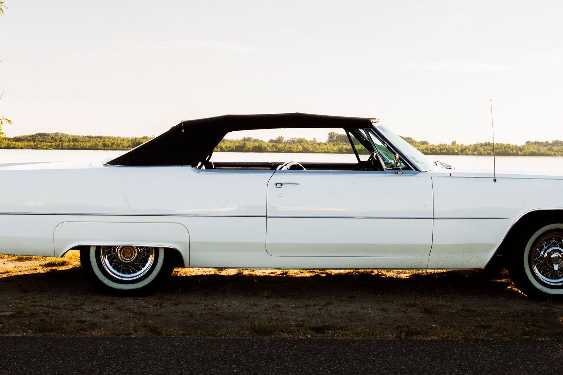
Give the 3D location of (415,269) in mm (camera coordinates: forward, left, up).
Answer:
(5302, -1111, -678)

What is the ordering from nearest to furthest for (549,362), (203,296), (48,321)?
(549,362) < (48,321) < (203,296)

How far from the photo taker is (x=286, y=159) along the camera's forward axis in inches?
226

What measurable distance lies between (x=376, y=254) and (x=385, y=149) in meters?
0.93

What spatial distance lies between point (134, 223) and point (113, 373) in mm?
1822

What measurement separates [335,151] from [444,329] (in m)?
2.16

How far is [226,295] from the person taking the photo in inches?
221

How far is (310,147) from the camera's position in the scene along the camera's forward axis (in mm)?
5844

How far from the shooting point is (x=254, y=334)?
4414 mm

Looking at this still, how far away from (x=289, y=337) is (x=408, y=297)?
161 cm

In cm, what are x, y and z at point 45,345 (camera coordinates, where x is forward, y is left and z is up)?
(413, 151, -101)

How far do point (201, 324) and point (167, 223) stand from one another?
97 centimetres

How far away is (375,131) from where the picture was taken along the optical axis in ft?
18.2

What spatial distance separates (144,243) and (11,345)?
1.42m

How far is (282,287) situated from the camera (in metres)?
5.95

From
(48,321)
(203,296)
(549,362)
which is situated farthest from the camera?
(203,296)

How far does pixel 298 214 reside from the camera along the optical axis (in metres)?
5.21

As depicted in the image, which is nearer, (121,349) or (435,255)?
(121,349)

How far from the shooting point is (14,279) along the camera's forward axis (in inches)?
242

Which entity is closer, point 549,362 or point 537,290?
point 549,362

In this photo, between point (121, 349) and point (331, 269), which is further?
point (331, 269)

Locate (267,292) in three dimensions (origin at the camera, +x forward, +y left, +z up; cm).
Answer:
(572, 12, -94)

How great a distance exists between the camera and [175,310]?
5067 mm
